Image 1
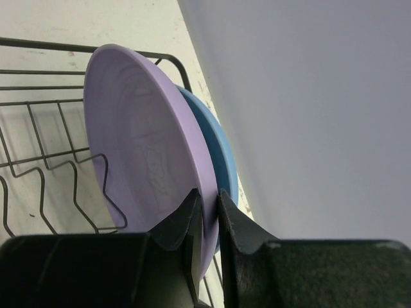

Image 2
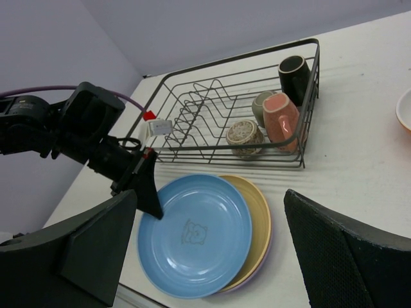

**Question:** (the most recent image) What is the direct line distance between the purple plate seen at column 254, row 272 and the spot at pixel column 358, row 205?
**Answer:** 7.1 inches

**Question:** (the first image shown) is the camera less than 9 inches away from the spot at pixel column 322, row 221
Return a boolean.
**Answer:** False

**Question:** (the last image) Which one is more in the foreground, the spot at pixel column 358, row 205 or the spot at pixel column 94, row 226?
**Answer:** The spot at pixel column 94, row 226

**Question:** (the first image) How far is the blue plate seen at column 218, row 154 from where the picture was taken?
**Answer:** 8.2 inches

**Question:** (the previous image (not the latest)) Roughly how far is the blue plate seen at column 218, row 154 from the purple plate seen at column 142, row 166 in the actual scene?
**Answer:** 2.8 inches

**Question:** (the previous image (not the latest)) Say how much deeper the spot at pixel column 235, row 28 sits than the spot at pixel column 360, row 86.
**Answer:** 4.1 inches

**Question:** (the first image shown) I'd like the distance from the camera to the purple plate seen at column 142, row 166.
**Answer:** 8.9 inches

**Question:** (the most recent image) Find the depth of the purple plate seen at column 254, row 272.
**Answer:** 13.8 inches

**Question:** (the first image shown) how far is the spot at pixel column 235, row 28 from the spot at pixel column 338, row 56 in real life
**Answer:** 7.9 inches

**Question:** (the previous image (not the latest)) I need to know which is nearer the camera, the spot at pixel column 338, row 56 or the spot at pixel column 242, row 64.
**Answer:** The spot at pixel column 338, row 56

